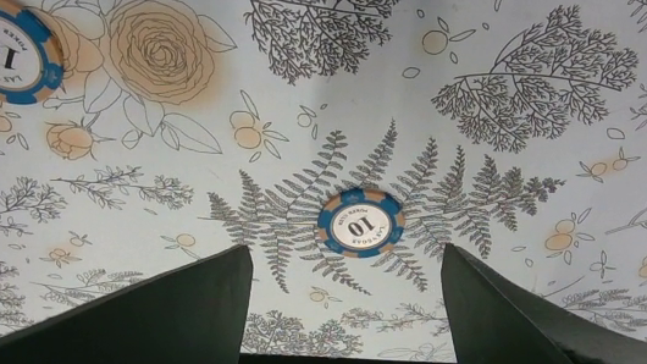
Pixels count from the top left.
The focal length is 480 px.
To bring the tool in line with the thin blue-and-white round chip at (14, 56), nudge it left.
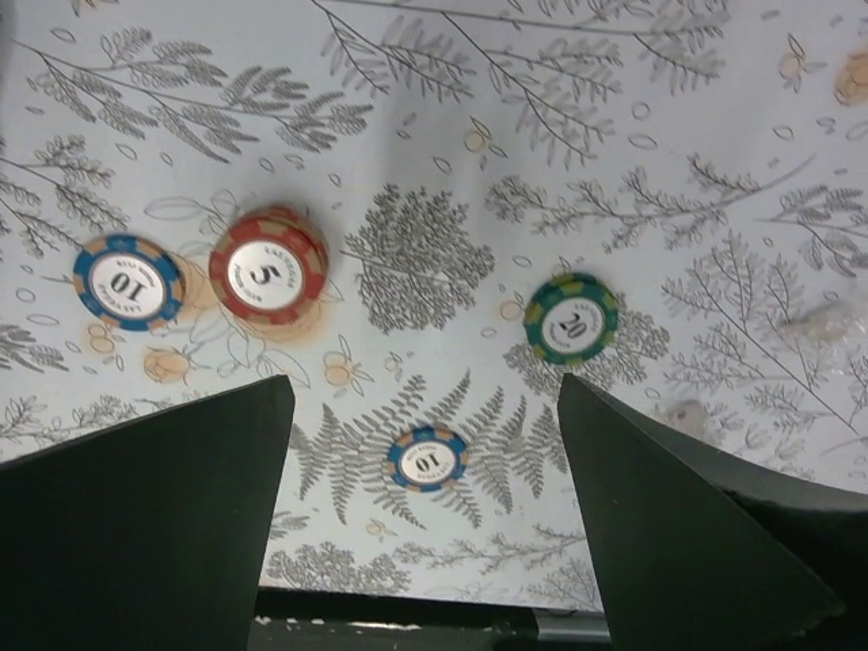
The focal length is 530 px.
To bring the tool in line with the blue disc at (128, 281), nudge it left.
